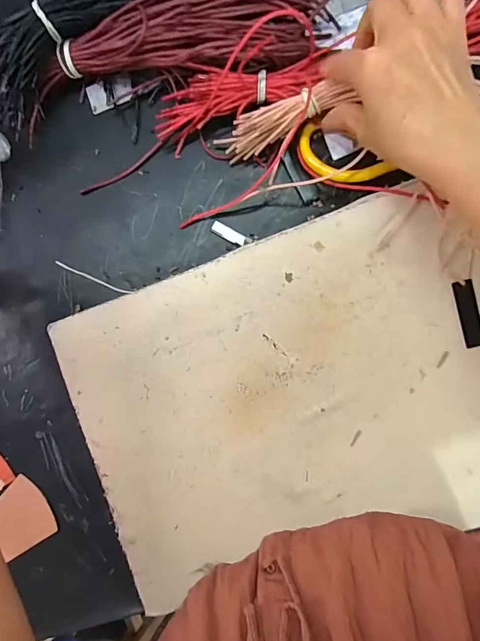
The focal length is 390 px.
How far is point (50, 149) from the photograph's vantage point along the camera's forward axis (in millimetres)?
399

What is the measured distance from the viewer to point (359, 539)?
0.257 m

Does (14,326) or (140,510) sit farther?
(14,326)

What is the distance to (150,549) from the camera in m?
0.349

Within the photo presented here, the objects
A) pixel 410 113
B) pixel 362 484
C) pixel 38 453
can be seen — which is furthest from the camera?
pixel 38 453

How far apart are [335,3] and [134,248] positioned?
28.5cm

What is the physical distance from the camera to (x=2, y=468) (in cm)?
37.9

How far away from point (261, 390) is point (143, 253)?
17.9 cm

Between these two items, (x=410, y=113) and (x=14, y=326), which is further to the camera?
(x=14, y=326)

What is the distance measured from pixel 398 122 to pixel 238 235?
0.162 metres

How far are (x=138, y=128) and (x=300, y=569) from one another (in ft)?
1.353

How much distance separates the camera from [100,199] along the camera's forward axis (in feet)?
1.308

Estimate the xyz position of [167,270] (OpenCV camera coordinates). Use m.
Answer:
(-0.074, -0.049, 0.392)

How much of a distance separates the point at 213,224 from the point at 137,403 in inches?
7.43

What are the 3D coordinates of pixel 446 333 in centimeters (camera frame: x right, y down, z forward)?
(17.4, 1.3, 34.6)

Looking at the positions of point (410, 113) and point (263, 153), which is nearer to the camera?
point (410, 113)

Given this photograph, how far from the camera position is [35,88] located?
0.373 m

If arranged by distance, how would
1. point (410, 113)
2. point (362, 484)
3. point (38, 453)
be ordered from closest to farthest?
point (410, 113), point (362, 484), point (38, 453)

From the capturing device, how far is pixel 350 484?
343mm

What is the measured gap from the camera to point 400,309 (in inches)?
13.84

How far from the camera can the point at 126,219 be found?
1.296 feet

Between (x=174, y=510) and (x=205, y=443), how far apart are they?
7.1cm

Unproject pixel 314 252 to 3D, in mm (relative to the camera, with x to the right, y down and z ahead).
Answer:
(64, -59, 358)
